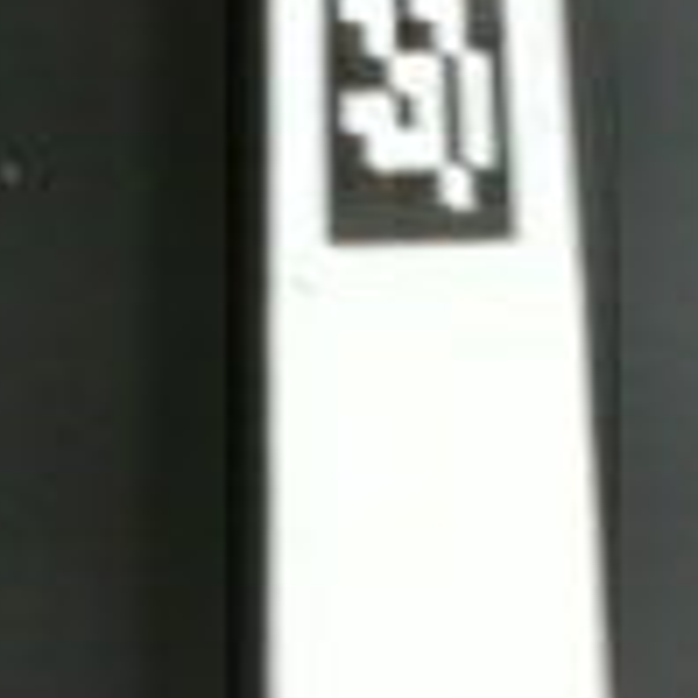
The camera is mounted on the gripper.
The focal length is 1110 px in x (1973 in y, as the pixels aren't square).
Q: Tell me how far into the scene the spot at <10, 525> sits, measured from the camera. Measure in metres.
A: 0.138 metres
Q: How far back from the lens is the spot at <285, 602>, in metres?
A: 0.104 metres
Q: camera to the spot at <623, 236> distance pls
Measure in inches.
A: 5.7 inches
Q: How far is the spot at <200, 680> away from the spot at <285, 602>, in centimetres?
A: 3.3 centimetres
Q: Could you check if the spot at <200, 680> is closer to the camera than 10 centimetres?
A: No
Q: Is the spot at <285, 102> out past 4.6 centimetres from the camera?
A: Yes
